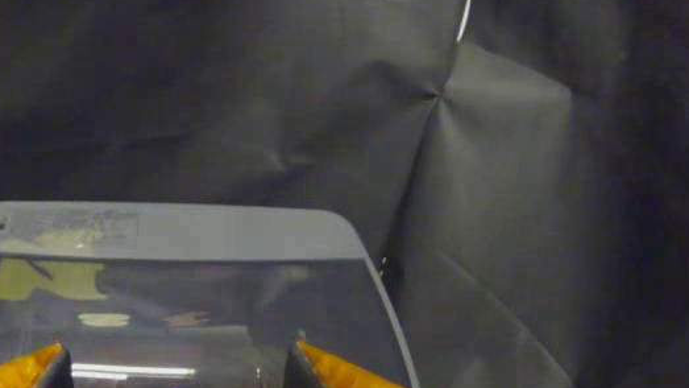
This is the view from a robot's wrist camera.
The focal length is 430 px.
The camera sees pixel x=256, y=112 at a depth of 23.1in.
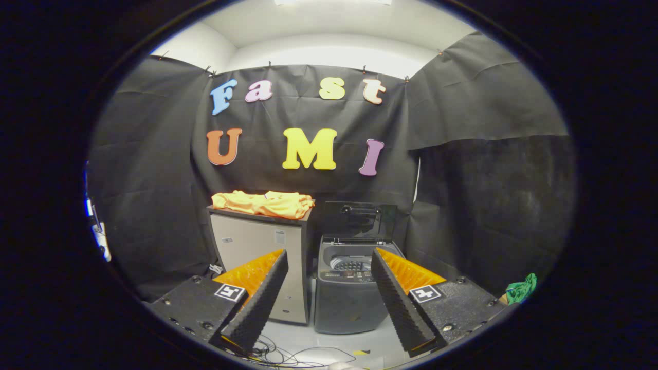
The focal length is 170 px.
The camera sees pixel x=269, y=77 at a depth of 36.2in.
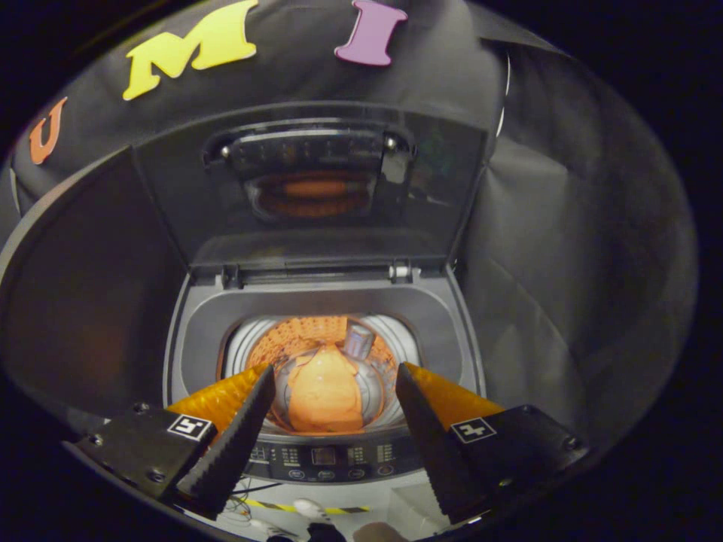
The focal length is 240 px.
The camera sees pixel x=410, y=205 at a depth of 10.8in.
